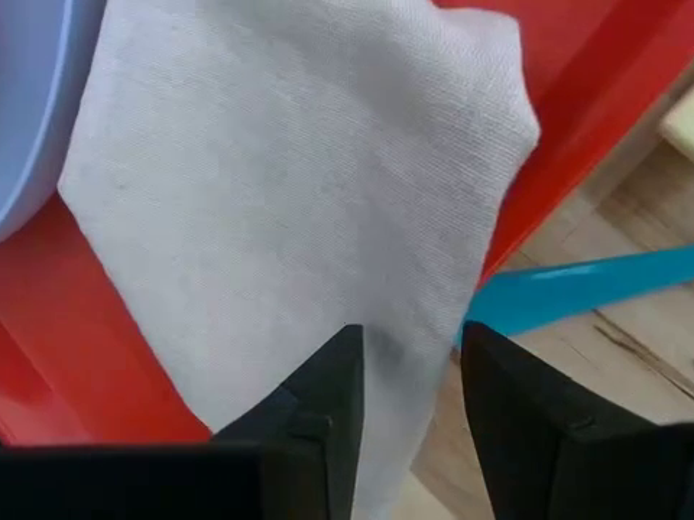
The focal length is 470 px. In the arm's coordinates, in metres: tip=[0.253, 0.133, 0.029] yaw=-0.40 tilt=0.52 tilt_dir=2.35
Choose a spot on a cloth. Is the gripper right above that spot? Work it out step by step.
Cloth: pixel (304, 139)
Where the gripper would land: (429, 328)
Gap right in the image ≈ -0.035 m
Gap up in the image ≈ 0.048 m
Image right, in the arm's axes = (cos(yaw), sin(yaw)) = (cos(-0.40), sin(-0.40)) = (0.921, -0.389)
Image up, in the arm's axes = (-sin(yaw), cos(yaw)) = (0.389, 0.921)
Move = gap right · image right + gap up · image up = -0.035 · (0.921, -0.389) + 0.048 · (0.389, 0.921) = (-0.014, 0.058) m
Goal = tip + move = (0.253, 0.133) + (-0.014, 0.058) = (0.239, 0.191) m
Distance to move = √((-0.014)² + 0.058²) = 0.060 m
Lined up (within 0.02 m)? 0.060 ≥ 0.02, so no
